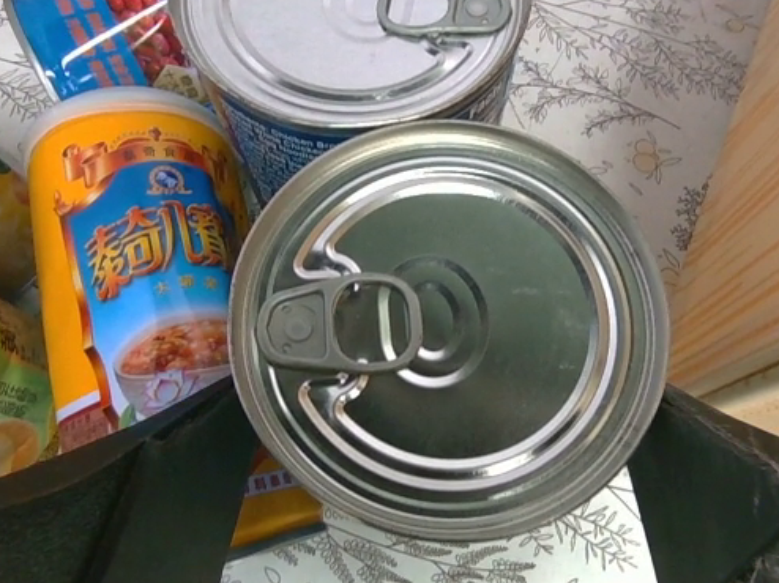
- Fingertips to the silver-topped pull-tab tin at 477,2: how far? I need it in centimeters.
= 9.3
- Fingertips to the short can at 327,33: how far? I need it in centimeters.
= 8.7
